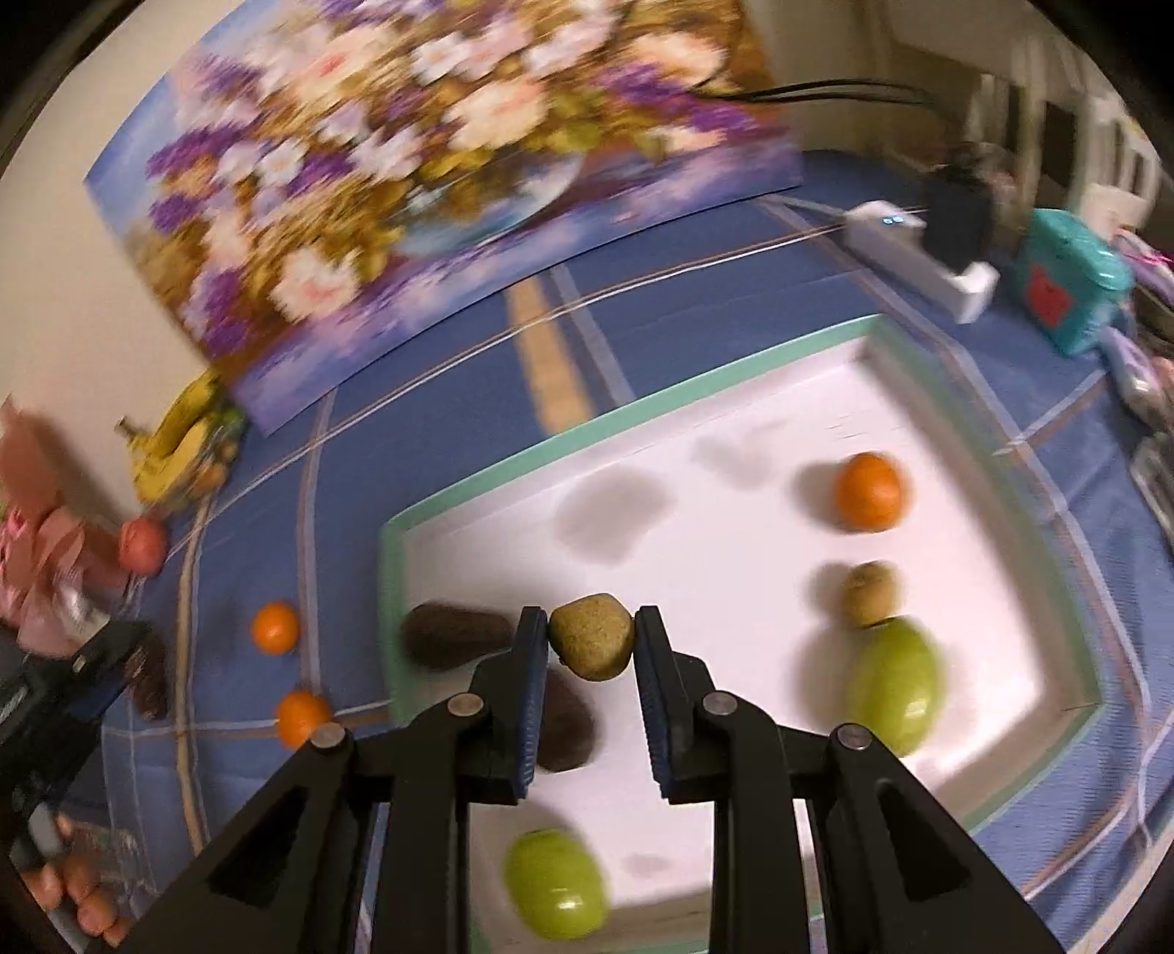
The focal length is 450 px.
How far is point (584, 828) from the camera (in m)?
0.157
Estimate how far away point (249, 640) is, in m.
0.270
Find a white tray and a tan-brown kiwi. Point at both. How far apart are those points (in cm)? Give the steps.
White tray: pixel (734, 457), depth ~ 21.5 cm
Tan-brown kiwi: pixel (591, 636), depth ~ 11.6 cm
Difference in the image plane ~ 9.3 cm
Depth difference = 21.5 - 11.6 = 9.9 cm
Total distance = sqrt(difference in the image plane**2 + depth difference**2) = sqrt(9.3**2 + 9.9**2) = 13.6 cm
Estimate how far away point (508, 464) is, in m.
0.222
